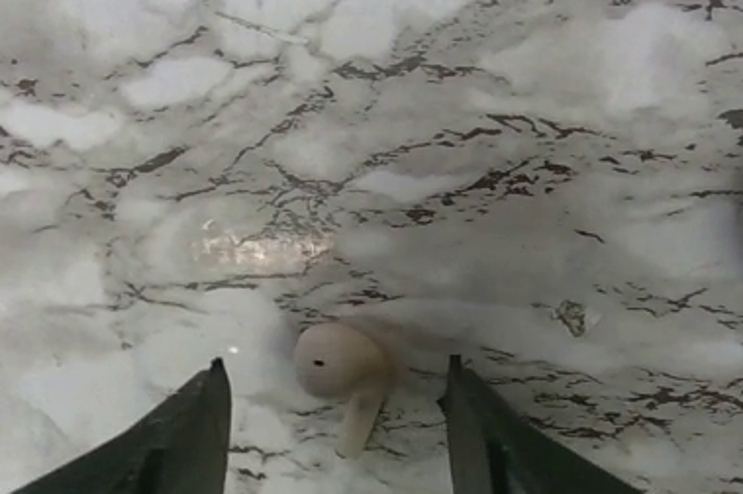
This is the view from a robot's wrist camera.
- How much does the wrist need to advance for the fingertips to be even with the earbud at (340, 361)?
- 6 mm
